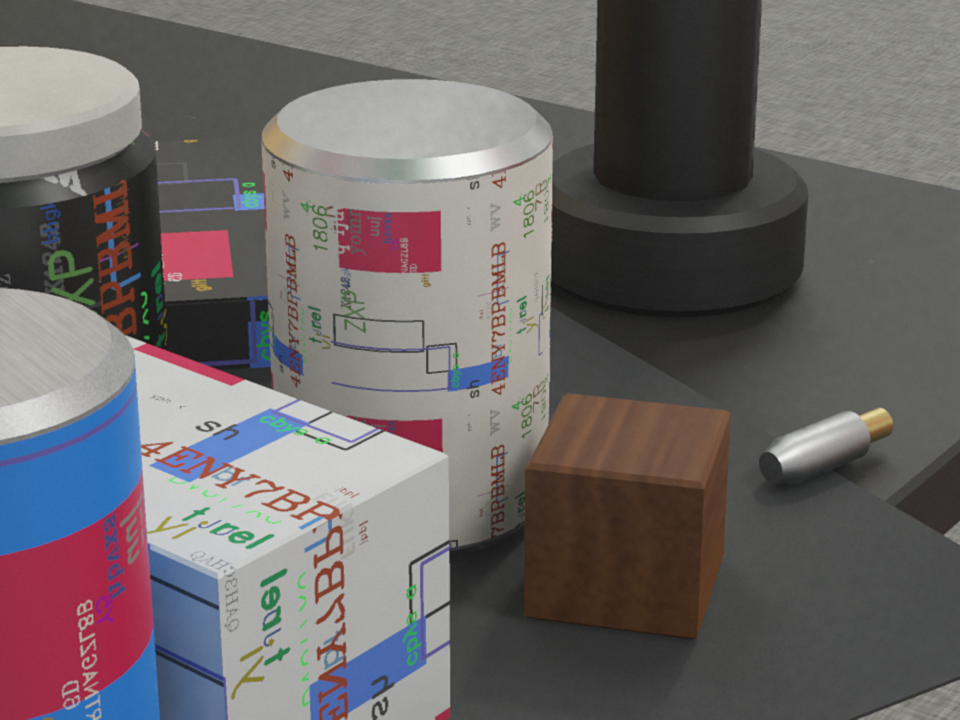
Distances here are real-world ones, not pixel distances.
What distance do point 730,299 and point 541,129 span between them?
184 millimetres

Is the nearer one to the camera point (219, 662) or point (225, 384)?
point (219, 662)

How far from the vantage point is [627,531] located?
20.97 inches

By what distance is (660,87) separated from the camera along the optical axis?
714mm

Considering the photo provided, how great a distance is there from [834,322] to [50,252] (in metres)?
0.275

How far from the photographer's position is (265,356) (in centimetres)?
68.9

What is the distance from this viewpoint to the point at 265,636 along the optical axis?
0.448m

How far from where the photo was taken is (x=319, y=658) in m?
0.464

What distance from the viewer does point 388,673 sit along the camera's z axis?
0.485m

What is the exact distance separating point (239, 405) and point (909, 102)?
3.253m

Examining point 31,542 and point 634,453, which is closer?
point 31,542

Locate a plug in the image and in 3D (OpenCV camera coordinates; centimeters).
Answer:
[823,446], at (9.5, 2.4, 61.4)

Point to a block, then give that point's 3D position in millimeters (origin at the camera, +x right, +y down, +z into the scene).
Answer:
(626, 515), at (35, 37, 531)

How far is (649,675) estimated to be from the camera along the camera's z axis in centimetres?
52.7

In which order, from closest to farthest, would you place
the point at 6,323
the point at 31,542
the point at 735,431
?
the point at 31,542, the point at 6,323, the point at 735,431

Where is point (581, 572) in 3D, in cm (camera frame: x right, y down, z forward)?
(2.5, 5.2, 54.0)

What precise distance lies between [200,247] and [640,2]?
0.162 metres

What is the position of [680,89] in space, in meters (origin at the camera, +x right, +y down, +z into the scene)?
(0.065, -0.087, 0.714)

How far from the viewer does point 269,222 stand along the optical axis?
56.1cm
